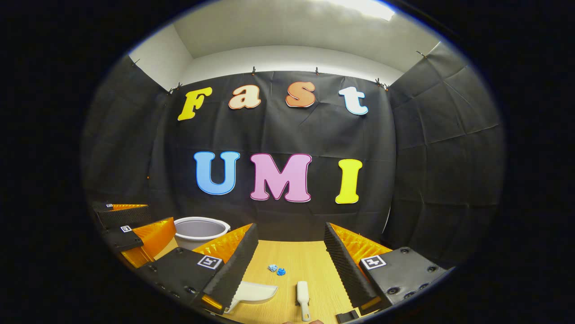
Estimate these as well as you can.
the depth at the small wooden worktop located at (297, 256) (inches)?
24.3
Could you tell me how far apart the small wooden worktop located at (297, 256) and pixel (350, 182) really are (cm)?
60.1
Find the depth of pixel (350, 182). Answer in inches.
33.8
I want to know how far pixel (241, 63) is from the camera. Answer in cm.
100.8
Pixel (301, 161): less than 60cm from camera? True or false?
False
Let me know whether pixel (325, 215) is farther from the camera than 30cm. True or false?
True
